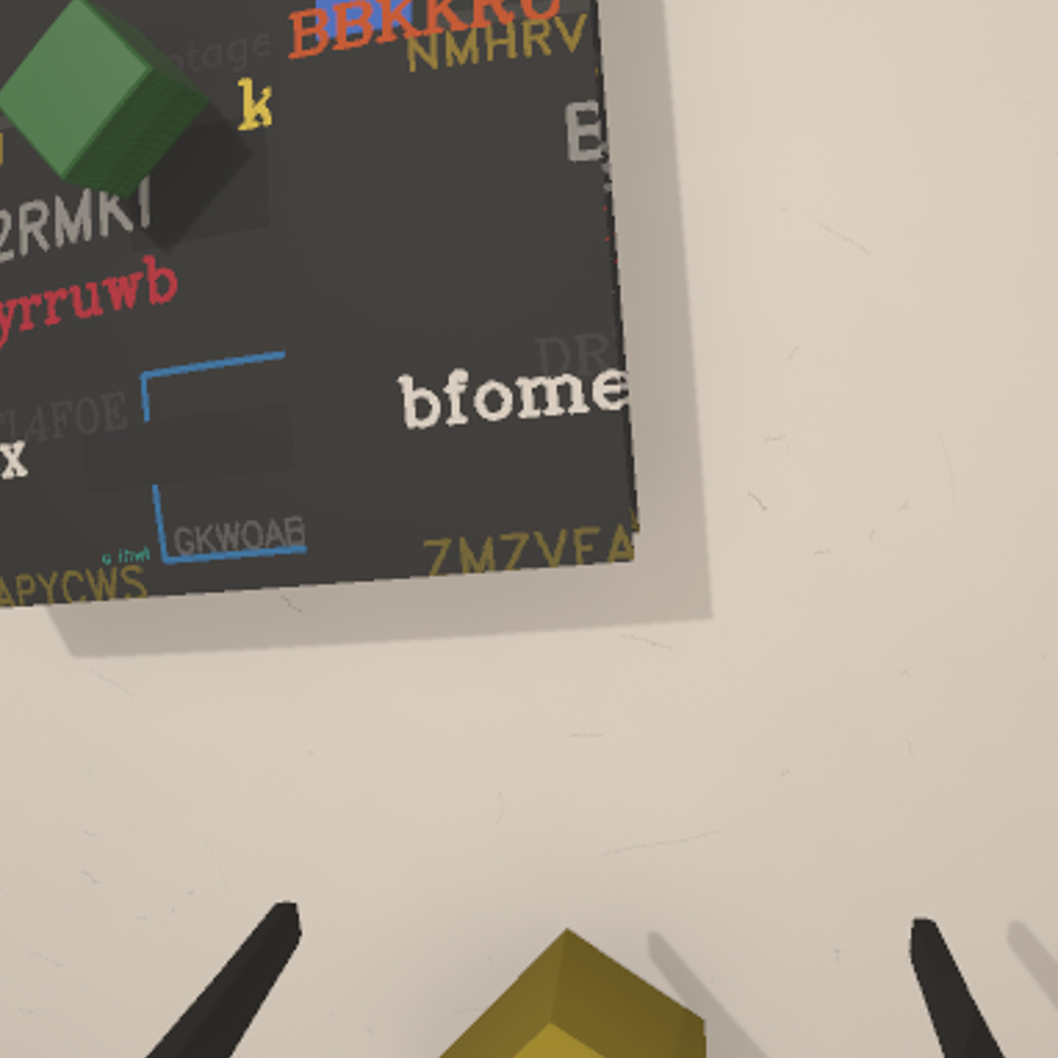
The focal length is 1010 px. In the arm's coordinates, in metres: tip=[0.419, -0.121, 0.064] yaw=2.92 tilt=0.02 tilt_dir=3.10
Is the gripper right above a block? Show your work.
Block: pixel (98, 101)
Where the gripper would land: (628, 689)
Offset right in the picture ≈ -0.088 m
Offset up in the picture ≈ 0.118 m
Picture right, in the arm's axes = (cos(yaw), sin(yaw)) = (cos(2.92), sin(2.92)) = (-0.976, 0.220)
Picture up, in the arm's axes = (-sin(yaw), cos(yaw)) = (-0.220, -0.976)
Move = offset right * picture right + offset up * picture up = -0.088 * (-0.976, 0.220) + 0.118 * (-0.220, -0.976) = (0.060, -0.135) m
New position = tip + move = (0.419, -0.121) + (0.060, -0.135) = (0.479, -0.256) m
Distance to move = sqrt(0.060^2 + (-0.135)^2) = 0.148 m
Lined up (within 0.02 m)? 0.148 >= 0.02, so no
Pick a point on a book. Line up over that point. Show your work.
Book: pixel (297, 231)
Where the gripper would land: (628, 689)
Offset right in the picture ≈ -0.059 m
Offset up in the picture ≈ 0.095 m
Picture right, in the arm's axes = (cos(yaw), sin(yaw)) = (cos(2.92), sin(2.92)) = (-0.976, 0.220)
Picture up, in the arm's axes = (-sin(yaw), cos(yaw)) = (-0.220, -0.976)
Move = offset right * picture right + offset up * picture up = -0.059 * (-0.976, 0.220) + 0.095 * (-0.220, -0.976) = (0.037, -0.106) m
New position = tip + move = (0.419, -0.121) + (0.037, -0.106) = (0.456, -0.227) m
Distance to move = sqrt(0.037^2 + (-0.106)^2) = 0.112 m
Lined up before the move (within 0.02 m)? 0.112 >= 0.02, so no
